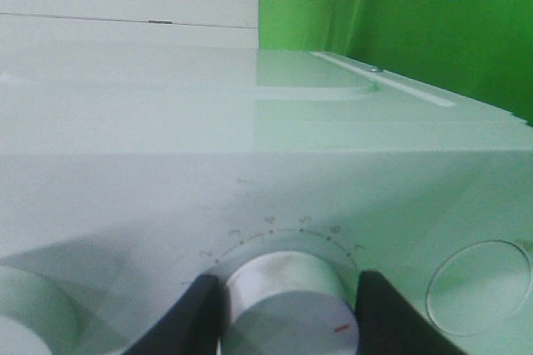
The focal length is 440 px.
Query: From where this photo was taken, how far away is the round button near <482, 284>?
Result: Approximately 13.0 cm.
Query: How far laterally do the gripper fingers have to travel to be aligned with the round button near <482, 284>?
Result: 5.8 cm to the right to line up with the round button near <482, 284>.
Query: For the round button near <482, 284>, give the up-or-down offset from the gripper's boresight in the wrist image.
Result: Looks like 0.2 cm up.
